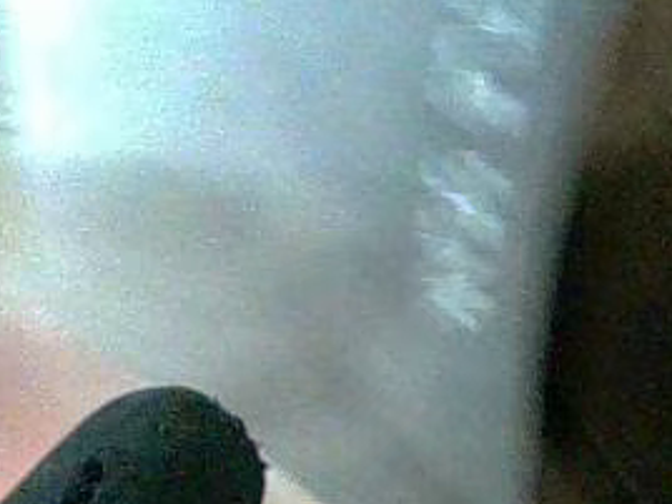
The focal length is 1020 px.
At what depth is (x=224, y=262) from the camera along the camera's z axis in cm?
37.4

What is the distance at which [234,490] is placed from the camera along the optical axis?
0.323 feet

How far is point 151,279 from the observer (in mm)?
388

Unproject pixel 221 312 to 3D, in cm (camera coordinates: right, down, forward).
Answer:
(-4.1, 2.3, 38.2)

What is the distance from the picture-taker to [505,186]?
0.373 m

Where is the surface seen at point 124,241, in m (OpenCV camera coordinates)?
(-0.076, -0.003, 0.388)

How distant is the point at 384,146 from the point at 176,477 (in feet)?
0.903

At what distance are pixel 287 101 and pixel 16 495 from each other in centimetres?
27.5

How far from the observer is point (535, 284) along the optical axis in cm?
40.9

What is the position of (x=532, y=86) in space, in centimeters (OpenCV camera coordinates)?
(6.9, -5.8, 35.8)

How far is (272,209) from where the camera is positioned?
14.31 inches

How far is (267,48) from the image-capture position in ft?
1.142

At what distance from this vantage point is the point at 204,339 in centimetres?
38.8

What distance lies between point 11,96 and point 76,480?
1.111ft

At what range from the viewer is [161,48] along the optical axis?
1.183ft
